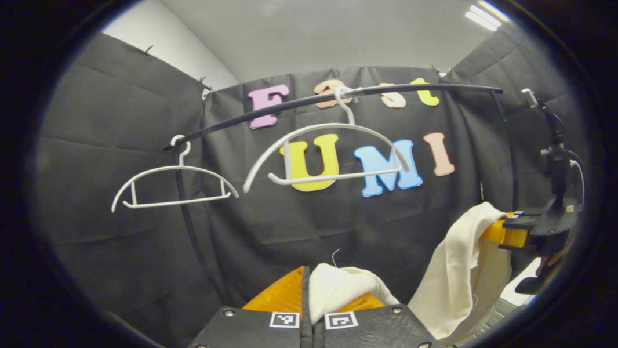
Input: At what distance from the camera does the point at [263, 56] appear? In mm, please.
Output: around 2128 mm
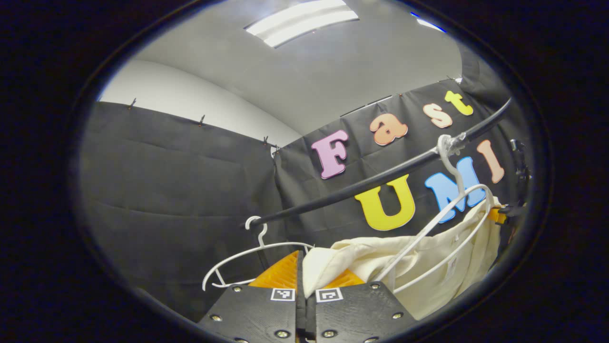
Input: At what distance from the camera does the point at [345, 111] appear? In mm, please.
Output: around 2503 mm
